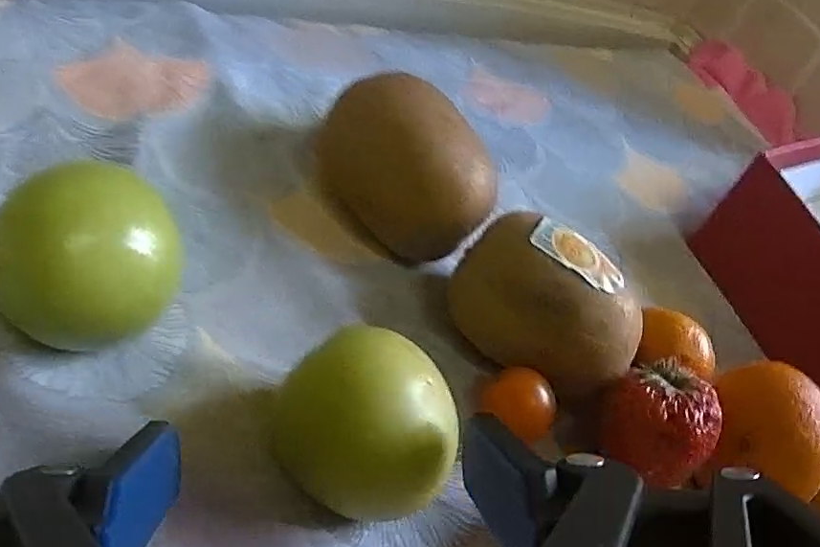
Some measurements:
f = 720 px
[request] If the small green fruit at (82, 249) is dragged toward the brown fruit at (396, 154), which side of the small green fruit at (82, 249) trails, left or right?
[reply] left
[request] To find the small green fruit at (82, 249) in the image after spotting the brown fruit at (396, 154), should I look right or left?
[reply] left
